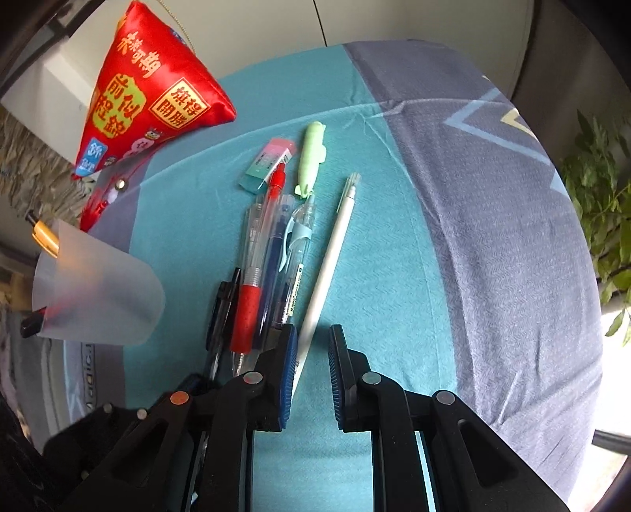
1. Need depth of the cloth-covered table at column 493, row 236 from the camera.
11.9 centimeters
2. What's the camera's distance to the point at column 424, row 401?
6.5 centimeters
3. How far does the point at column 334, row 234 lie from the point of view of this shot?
13.9 centimeters
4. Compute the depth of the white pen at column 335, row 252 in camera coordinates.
13.6 centimeters
